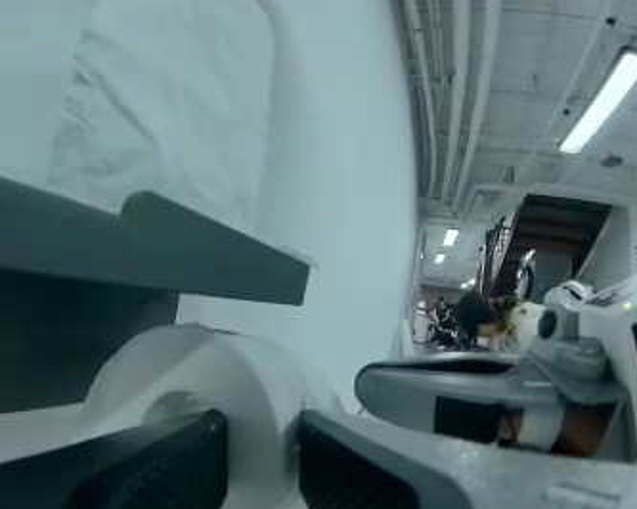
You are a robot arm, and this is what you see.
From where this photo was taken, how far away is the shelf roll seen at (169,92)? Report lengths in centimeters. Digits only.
6.4

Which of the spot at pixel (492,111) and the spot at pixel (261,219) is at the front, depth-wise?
spot at pixel (261,219)

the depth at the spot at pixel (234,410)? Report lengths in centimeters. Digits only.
9.4

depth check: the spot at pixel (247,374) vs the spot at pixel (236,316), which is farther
spot at pixel (236,316)

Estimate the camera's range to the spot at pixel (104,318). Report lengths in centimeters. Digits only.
12.1

